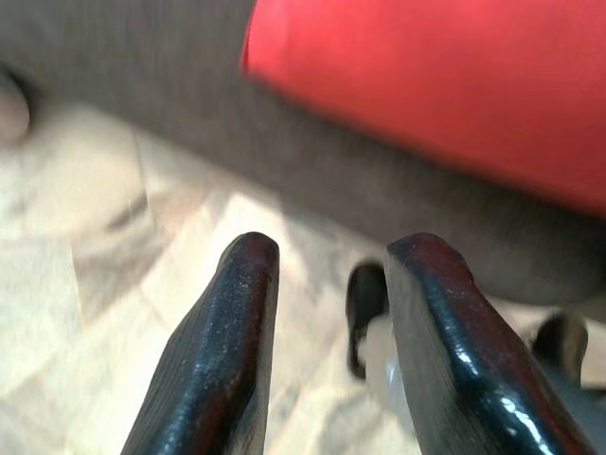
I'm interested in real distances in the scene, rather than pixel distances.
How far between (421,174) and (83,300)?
0.687 meters

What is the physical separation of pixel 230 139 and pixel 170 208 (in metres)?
0.463

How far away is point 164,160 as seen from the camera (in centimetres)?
71.7

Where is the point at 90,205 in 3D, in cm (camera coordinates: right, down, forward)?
(-41.0, -4.0, 72.2)

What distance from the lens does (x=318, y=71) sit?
0.182 metres

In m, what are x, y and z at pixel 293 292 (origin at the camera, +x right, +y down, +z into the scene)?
(-0.024, 0.115, 0.667)

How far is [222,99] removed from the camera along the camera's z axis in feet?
0.867

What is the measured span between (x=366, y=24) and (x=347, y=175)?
11.4 centimetres

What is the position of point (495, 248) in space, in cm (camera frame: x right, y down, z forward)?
(12.3, 1.5, 25.0)

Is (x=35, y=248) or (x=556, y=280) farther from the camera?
(x=35, y=248)

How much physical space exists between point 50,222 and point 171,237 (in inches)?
9.70

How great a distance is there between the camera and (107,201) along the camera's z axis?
2.359 feet

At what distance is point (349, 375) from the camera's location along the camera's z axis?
64.4cm

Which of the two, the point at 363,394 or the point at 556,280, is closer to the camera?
the point at 556,280

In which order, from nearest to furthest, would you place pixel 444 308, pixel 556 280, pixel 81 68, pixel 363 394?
pixel 444 308
pixel 556 280
pixel 81 68
pixel 363 394

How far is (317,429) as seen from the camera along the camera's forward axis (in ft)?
2.102

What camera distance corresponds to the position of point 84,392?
2.251 ft

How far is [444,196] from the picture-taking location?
9.70 inches

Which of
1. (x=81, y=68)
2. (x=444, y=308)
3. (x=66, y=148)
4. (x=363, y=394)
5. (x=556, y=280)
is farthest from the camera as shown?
(x=66, y=148)

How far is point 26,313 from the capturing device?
2.333ft

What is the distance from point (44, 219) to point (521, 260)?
80.2cm

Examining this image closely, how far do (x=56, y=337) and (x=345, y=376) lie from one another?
1.740 ft

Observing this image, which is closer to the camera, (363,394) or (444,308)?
(444,308)
